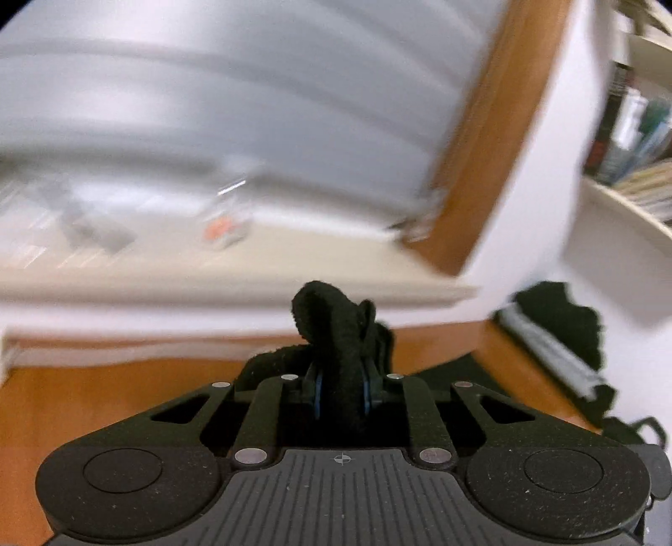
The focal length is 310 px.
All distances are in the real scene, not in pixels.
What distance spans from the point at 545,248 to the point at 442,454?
88.2 cm

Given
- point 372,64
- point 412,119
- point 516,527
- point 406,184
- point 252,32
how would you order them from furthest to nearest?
point 406,184 > point 412,119 > point 372,64 > point 252,32 > point 516,527

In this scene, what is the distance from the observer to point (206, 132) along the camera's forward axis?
0.281m

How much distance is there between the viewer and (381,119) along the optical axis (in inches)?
14.90

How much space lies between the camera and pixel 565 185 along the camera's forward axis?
0.621 m

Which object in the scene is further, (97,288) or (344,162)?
(344,162)

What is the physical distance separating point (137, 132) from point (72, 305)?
185 millimetres

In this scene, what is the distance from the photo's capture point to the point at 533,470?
0.050 meters

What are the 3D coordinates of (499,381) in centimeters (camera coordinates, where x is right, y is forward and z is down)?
(29.0, 52.2, 17.1)

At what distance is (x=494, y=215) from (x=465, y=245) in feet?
0.338

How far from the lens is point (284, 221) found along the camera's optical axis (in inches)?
16.86

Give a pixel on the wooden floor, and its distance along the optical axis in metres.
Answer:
(105, 391), 0.224 metres

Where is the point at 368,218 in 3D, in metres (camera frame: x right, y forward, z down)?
(0.040, 0.506, -0.115)

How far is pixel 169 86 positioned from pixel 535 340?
0.866 m

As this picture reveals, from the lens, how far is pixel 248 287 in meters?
0.297

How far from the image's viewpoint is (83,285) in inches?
7.64

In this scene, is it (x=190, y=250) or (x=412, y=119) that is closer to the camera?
(x=190, y=250)

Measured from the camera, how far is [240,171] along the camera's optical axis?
0.298 meters
